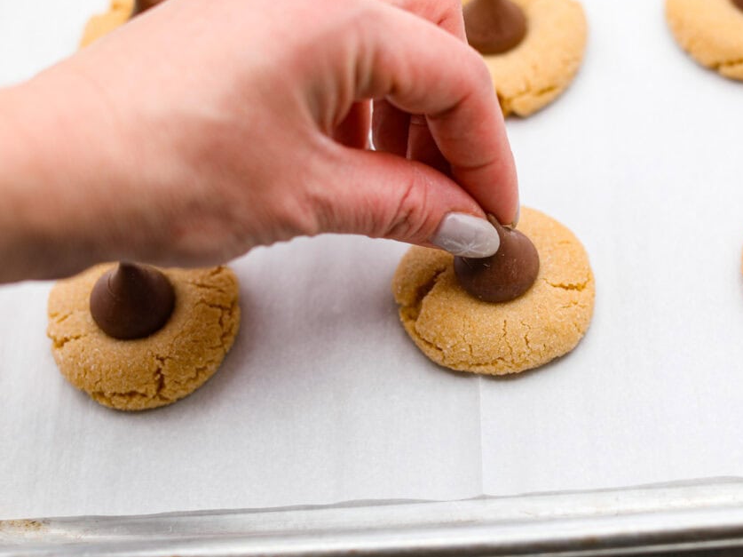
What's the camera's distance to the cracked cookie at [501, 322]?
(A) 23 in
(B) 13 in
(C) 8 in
(B)
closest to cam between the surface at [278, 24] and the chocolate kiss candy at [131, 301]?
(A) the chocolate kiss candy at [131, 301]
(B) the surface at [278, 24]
(B)
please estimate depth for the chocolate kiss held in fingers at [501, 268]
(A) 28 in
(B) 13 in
(B)
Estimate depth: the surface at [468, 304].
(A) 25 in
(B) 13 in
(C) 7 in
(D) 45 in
(B)
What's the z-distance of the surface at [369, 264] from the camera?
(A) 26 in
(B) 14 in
(B)
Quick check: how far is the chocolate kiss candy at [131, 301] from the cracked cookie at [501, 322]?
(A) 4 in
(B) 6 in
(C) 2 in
(A)
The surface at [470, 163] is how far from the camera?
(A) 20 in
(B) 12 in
(B)
